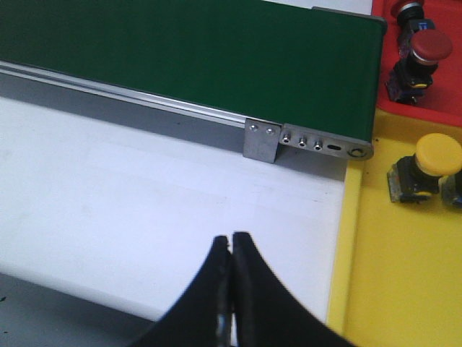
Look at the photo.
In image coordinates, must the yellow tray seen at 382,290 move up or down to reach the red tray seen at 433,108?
up
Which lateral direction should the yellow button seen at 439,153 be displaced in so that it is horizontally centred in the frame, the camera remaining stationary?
left
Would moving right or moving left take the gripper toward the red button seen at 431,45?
right
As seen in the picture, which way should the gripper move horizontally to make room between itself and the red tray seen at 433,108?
left
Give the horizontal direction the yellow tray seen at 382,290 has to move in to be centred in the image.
left
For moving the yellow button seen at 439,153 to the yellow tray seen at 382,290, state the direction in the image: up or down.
down
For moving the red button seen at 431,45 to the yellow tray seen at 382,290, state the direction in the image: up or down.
down
